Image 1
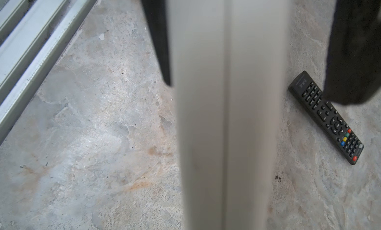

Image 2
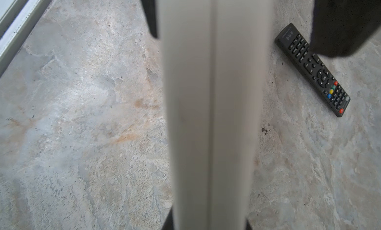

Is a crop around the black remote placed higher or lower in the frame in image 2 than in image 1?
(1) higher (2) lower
1

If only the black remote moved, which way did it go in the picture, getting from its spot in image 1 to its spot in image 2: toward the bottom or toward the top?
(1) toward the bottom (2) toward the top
2

